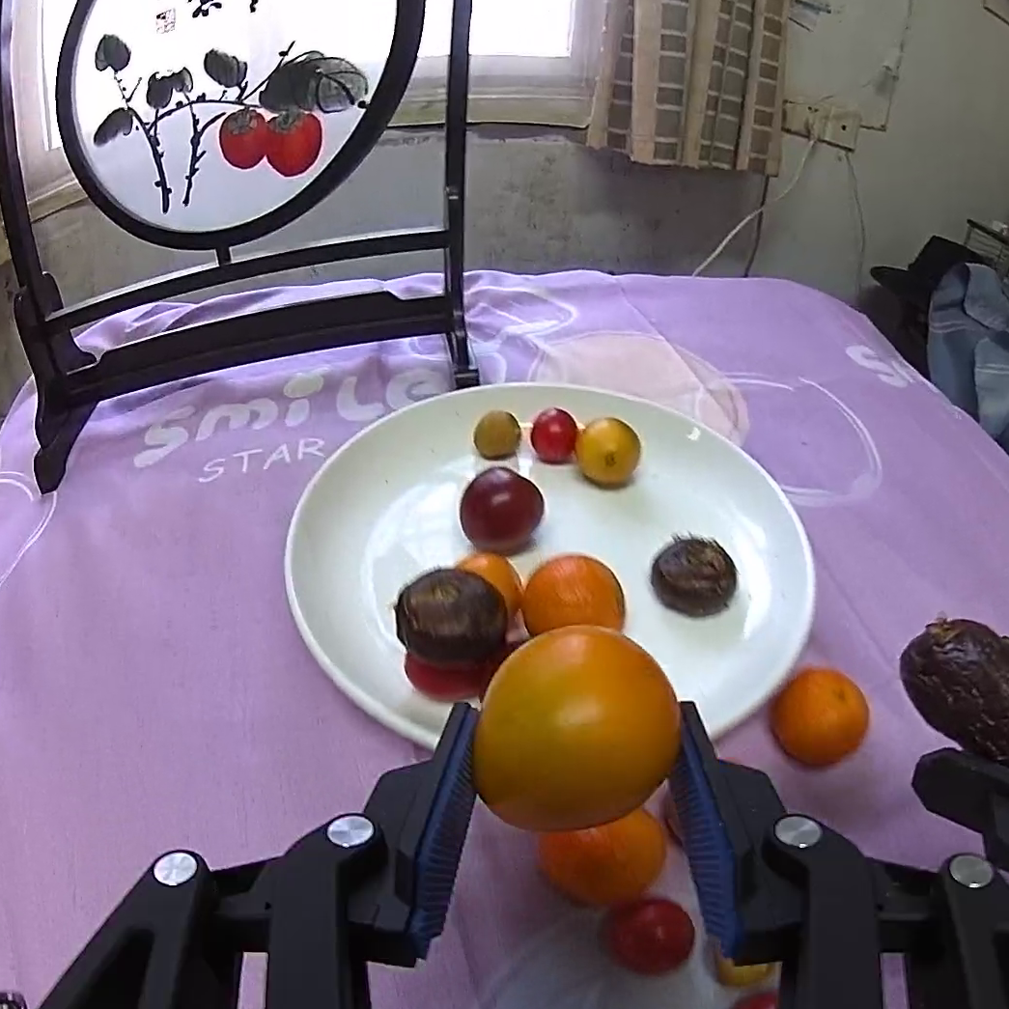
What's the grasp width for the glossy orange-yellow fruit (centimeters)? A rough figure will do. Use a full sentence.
Edge to edge, the glossy orange-yellow fruit spans 4 cm.
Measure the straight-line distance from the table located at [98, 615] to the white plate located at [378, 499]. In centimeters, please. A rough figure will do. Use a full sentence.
The table and the white plate sit about 18 cm from each other.
